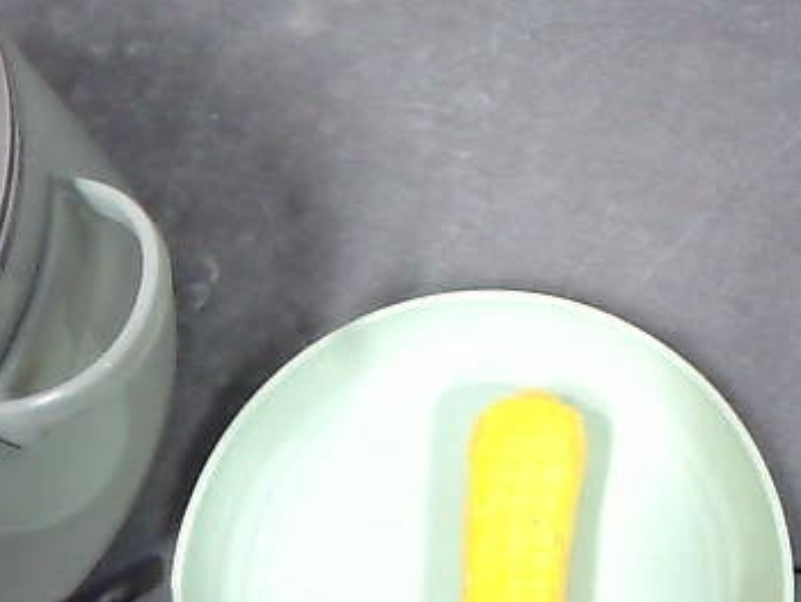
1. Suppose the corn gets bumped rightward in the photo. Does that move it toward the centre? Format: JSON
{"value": "no"}
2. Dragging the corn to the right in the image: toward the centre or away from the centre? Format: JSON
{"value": "away from the centre"}
